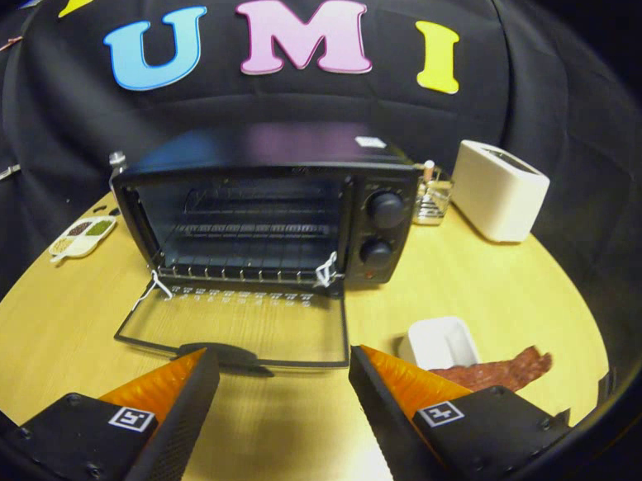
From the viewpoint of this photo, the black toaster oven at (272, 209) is 41.3 centimetres away.
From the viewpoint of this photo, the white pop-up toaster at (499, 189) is 38.9 centimetres away.
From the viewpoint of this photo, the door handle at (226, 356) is 21.2 centimetres away.
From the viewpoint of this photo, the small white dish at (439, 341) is 25.5 centimetres away.
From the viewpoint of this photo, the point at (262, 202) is 42.6 centimetres away.
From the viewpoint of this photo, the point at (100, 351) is 22.6 centimetres away.
